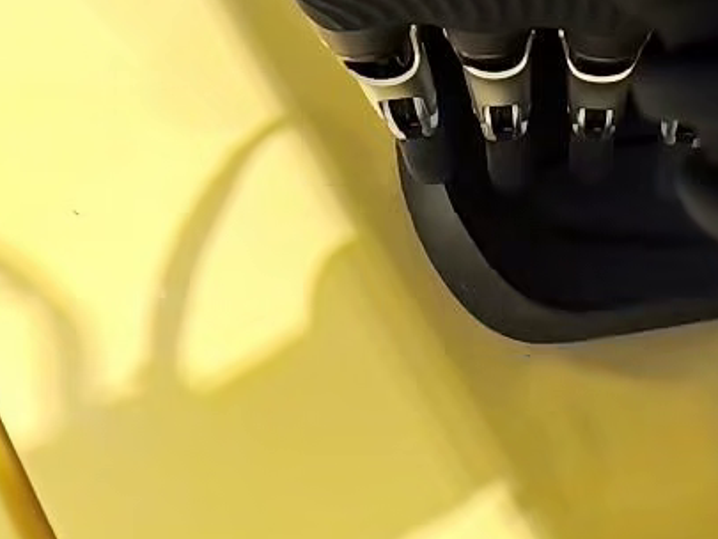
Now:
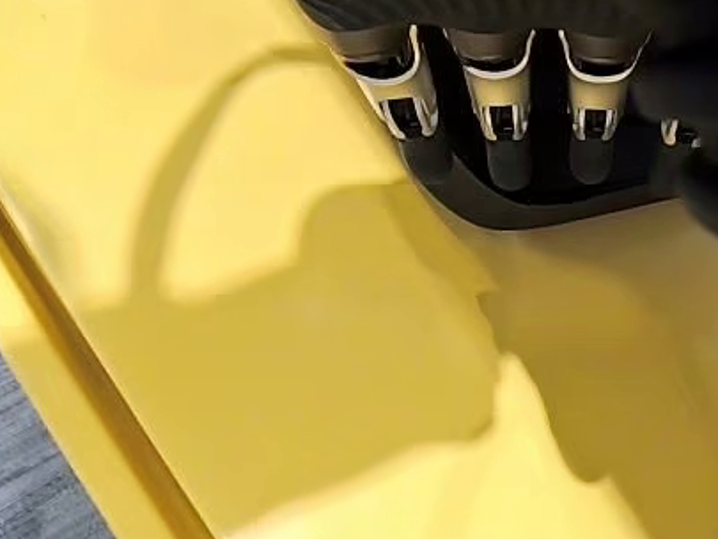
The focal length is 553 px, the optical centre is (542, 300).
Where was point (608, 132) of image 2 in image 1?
on the gripper
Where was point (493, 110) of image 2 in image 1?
on the gripper
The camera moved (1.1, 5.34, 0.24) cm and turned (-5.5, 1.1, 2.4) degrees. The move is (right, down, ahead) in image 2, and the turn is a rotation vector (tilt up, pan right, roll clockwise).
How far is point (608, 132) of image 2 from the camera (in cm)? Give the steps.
Same point in image 1: it moves with the camera, so can't triangulate
Depth by eye ≈ 13.3 cm
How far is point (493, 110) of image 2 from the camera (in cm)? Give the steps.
Same point in image 1: it moves with the camera, so can't triangulate
Depth by eye ≈ 12.6 cm
